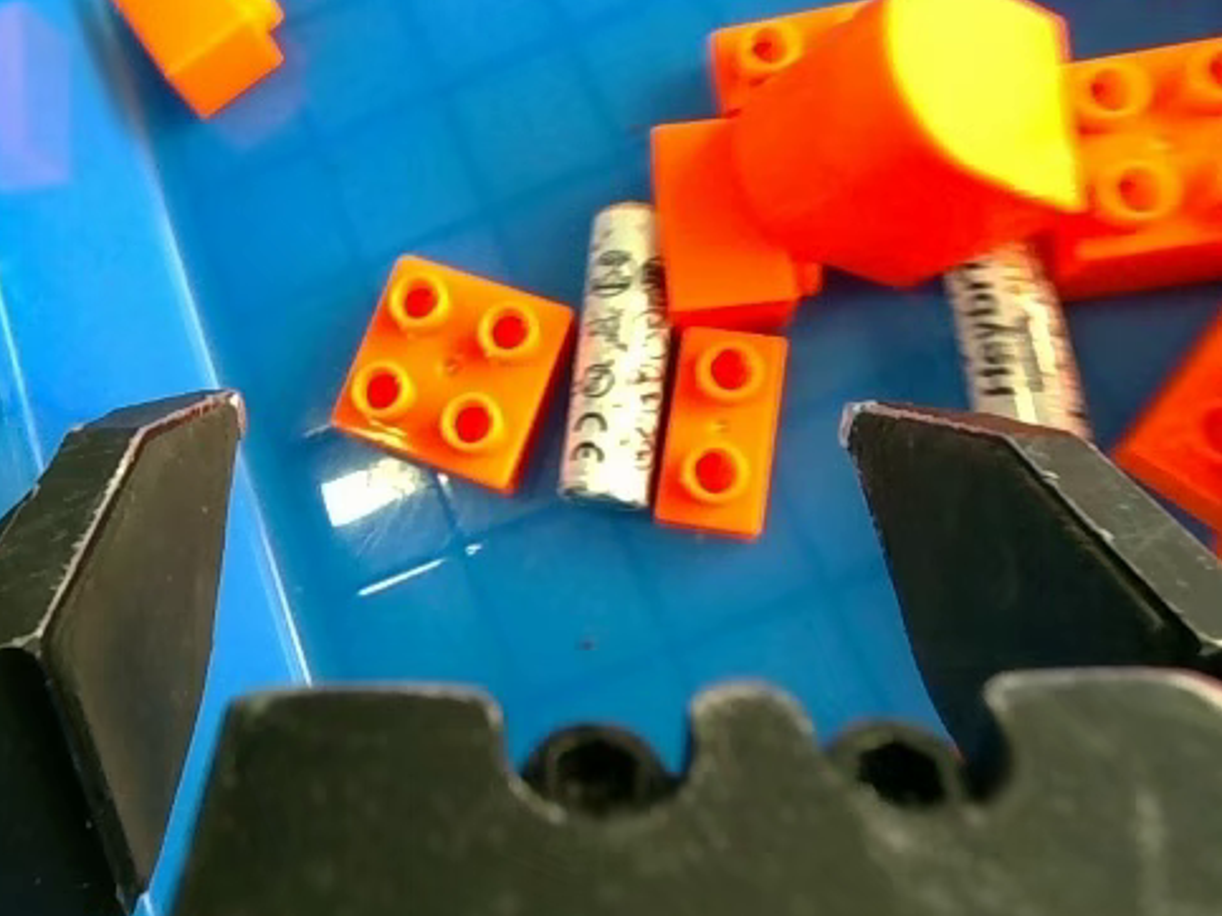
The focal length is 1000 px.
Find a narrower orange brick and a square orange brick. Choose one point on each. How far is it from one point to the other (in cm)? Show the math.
Narrower orange brick: pixel (722, 433), depth ≈ 14.8 cm
Square orange brick: pixel (451, 370), depth ≈ 15.6 cm
Gap across the image ≈ 4.1 cm
Depth gap = 15.6 - 14.8 = 0.8 cm
Total distance = √(gap across the image² + depth gap²) = √(4.1² + 0.8²) = 4.2 cm
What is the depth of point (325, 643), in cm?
15.9
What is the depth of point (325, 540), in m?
0.164
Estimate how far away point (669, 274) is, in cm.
15.1
